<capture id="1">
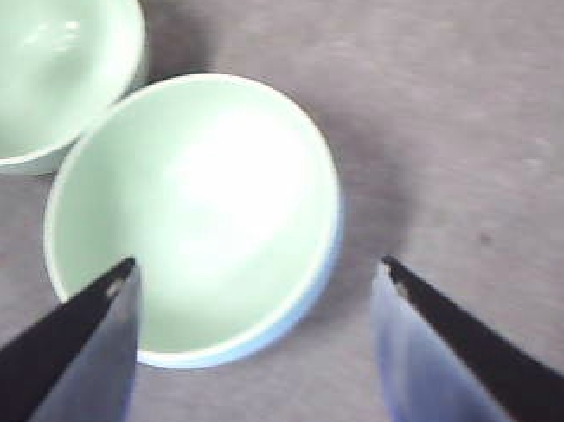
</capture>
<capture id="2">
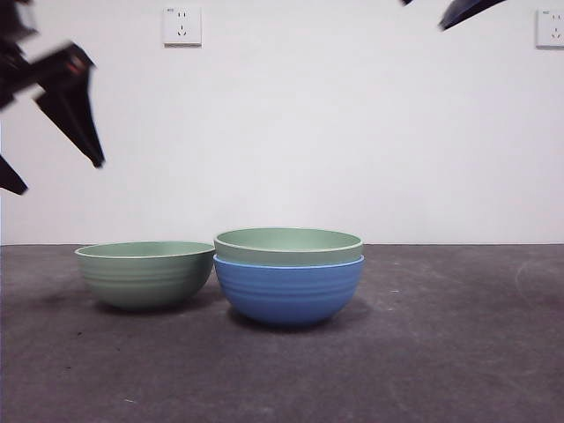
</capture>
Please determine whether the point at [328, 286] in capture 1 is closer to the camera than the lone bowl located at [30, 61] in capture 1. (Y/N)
Y
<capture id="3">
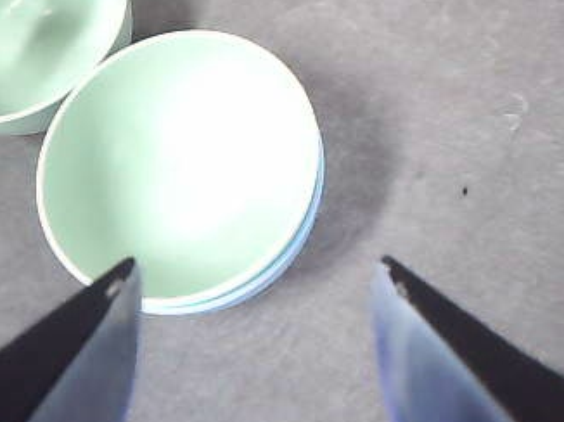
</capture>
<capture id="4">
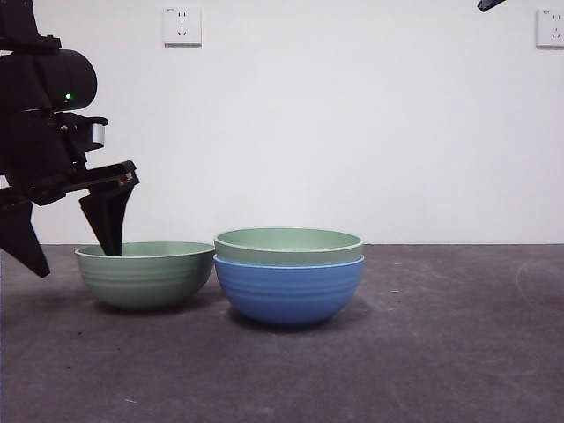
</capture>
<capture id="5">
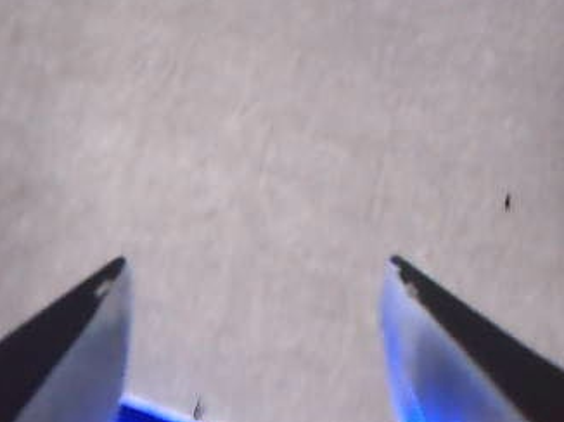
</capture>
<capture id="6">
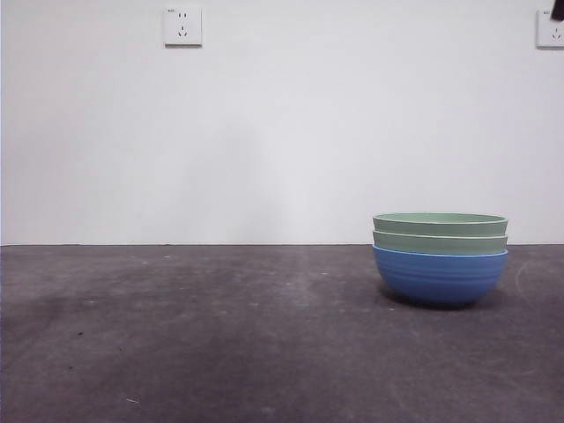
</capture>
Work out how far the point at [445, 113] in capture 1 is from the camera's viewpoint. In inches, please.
Roughly 16.4 in.
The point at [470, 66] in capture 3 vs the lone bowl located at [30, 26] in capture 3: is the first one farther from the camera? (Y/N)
N
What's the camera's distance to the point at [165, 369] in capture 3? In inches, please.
15.5 in, roughly.
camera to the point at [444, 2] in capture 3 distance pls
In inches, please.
I'd estimate 17.2 in.
